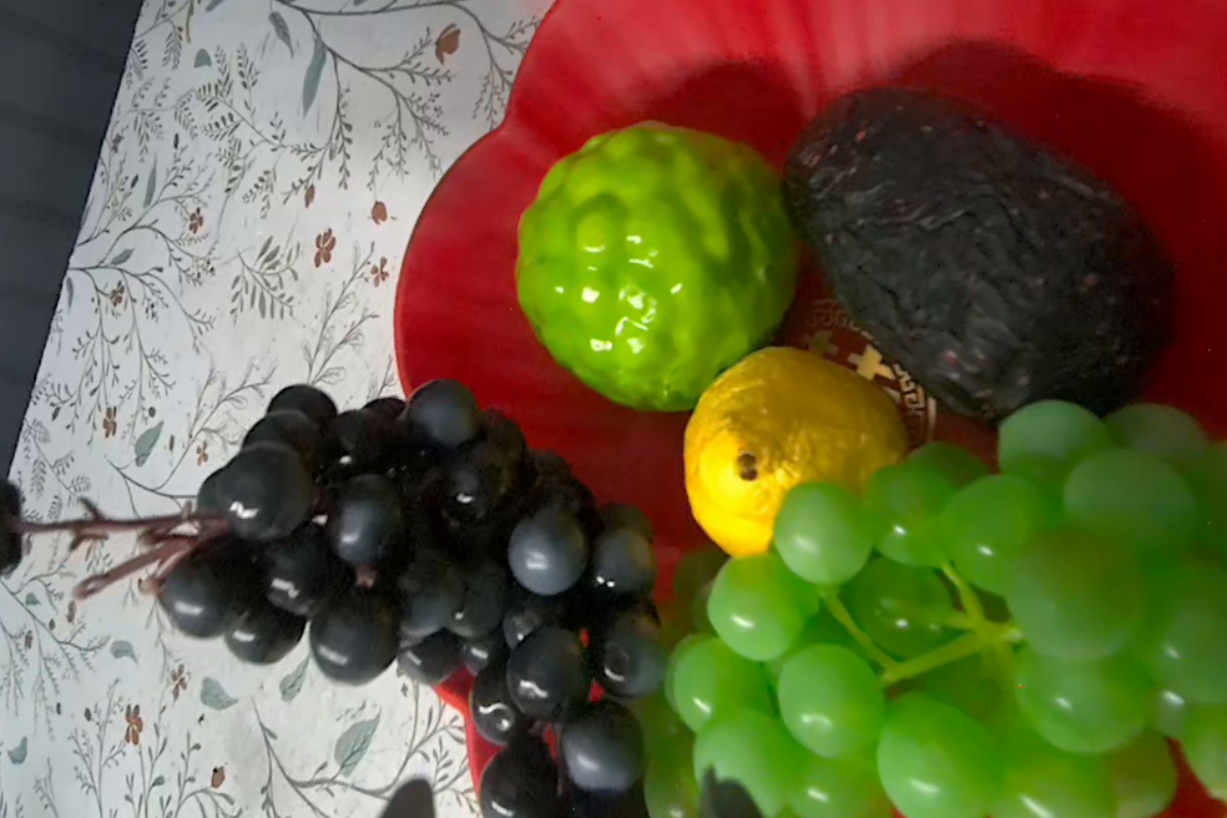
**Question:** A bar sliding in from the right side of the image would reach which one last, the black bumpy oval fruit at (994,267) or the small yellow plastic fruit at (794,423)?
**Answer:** the small yellow plastic fruit

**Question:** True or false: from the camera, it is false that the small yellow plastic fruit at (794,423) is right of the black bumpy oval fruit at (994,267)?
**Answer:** true

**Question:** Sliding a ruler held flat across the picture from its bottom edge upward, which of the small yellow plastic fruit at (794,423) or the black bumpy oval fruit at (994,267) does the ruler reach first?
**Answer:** the small yellow plastic fruit

